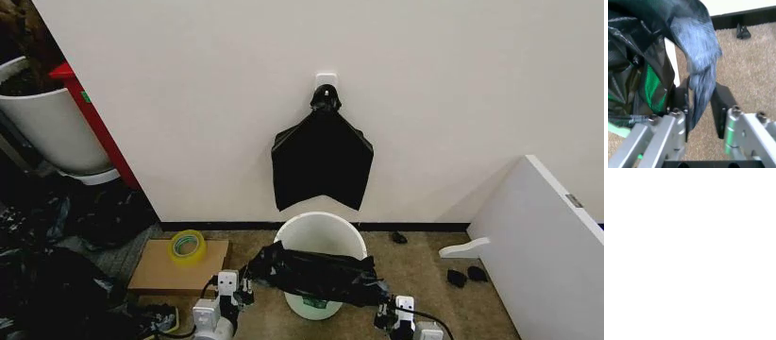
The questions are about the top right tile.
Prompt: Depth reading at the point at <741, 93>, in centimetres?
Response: 35 cm

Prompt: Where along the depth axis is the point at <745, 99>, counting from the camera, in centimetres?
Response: 34 cm

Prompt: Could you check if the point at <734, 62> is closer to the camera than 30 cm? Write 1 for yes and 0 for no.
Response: 0

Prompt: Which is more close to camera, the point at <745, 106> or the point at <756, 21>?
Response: the point at <745, 106>

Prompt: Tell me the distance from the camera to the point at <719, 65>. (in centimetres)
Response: 40 cm

